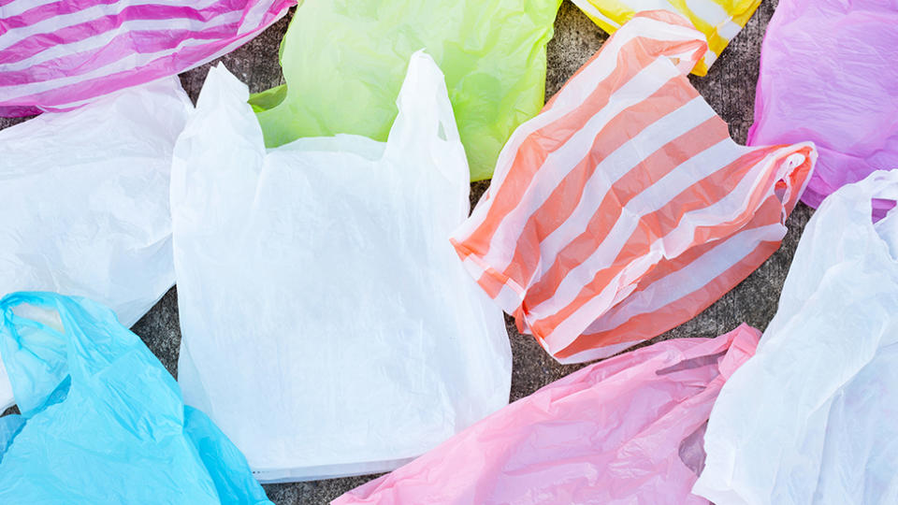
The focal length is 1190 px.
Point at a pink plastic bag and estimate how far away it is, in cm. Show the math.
Pixel: (626, 202)
Edge pixels: (516, 320), (713, 109)
Apparent size = sqrt((713 - 516)**2 + (320 - 109)**2) = 289 px
Real size ~ 30.3 cm
Distance from the camera = focal length * real size / apparent size = 1190 * 30.3 / 289 = 124.8 cm
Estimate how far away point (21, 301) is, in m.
1.213
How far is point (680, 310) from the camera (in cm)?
130.3
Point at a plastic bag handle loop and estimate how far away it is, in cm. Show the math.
Pixel: (423, 108)
Edge pixels: (419, 147), (427, 54)
Apparent size = sqrt((427 - 419)**2 + (147 - 54)**2) = 93 px
Real size ~ 9.7 cm
Distance from the camera = focal length * real size / apparent size = 1190 * 9.7 / 93 = 124.1 cm
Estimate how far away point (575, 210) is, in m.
1.248
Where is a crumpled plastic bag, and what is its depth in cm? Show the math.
Pixel: (332, 288)
Edge pixels: (220, 67), (377, 468)
Apparent size = sqrt((377 - 220)**2 + (468 - 67)**2) = 431 px
Real size ~ 45.7 cm
Distance from the camera = focal length * real size / apparent size = 1190 * 45.7 / 431 = 126.2 cm
